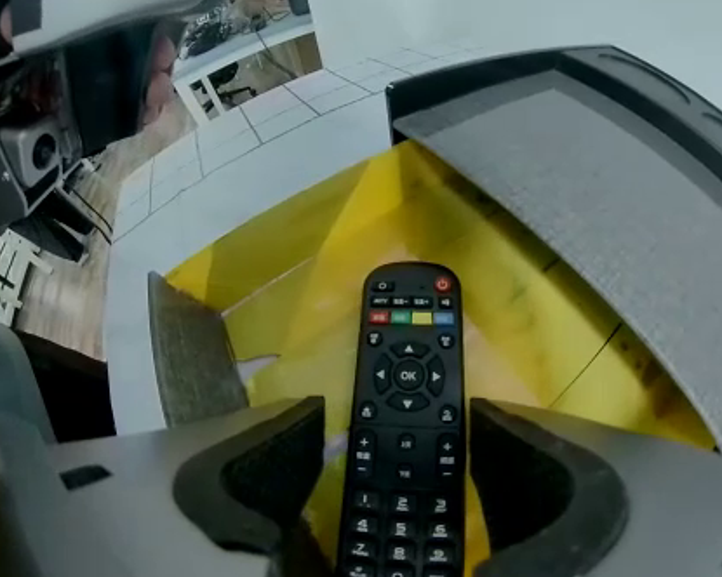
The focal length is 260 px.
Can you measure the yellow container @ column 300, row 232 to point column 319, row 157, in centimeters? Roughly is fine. 11 cm
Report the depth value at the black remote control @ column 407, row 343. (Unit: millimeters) 113 mm
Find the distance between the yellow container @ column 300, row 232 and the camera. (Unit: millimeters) 149 mm
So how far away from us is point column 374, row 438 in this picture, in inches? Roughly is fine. 4 in
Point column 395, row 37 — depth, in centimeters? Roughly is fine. 56 cm
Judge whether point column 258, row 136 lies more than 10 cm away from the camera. yes
